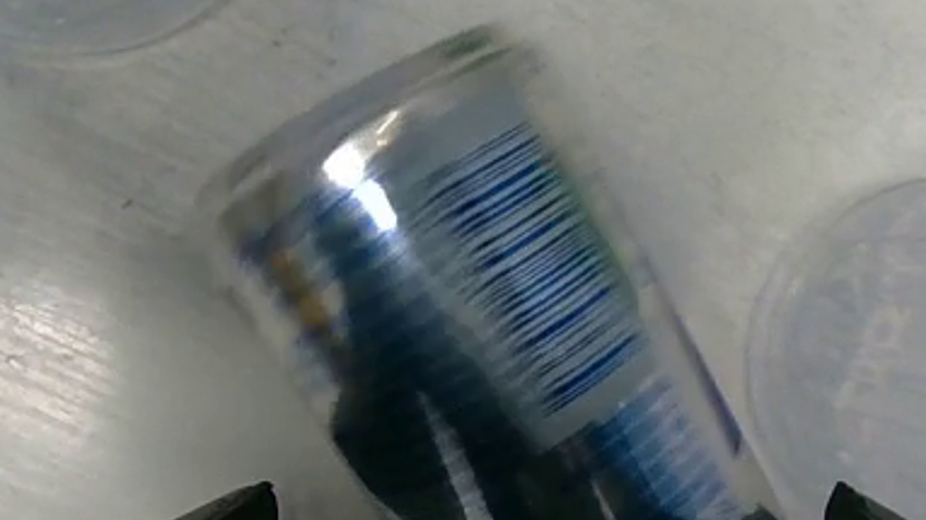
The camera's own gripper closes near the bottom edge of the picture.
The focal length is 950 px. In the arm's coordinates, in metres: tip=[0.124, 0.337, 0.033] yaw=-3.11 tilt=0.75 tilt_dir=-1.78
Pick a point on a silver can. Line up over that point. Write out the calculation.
Silver can: at (424, 238)
Going straight down, the gripper lands at: (546, 514)
Gap right in the image ≈ -0.020 m
Gap up in the image ≈ 0.042 m
Image right, in the arm's axes = (cos(yaw), sin(yaw)) = (cos(-3.11), sin(-3.11)) = (-1.000, -0.032)
Image up, in the arm's axes = (-sin(yaw), cos(yaw)) = (0.032, -1.000)
Move = gap right × image right + gap up × image up = -0.020 × (-1.000, -0.032) + 0.042 × (0.032, -1.000) = (0.021, -0.041) m
Goal = tip + move = (0.124, 0.337) + (0.021, -0.041) = (0.145, 0.296) m
Length of the move = √(0.021² + (-0.041)²) = 0.046 m
Already lined up (within 0.02 m)? 0.046 ≥ 0.02, so no
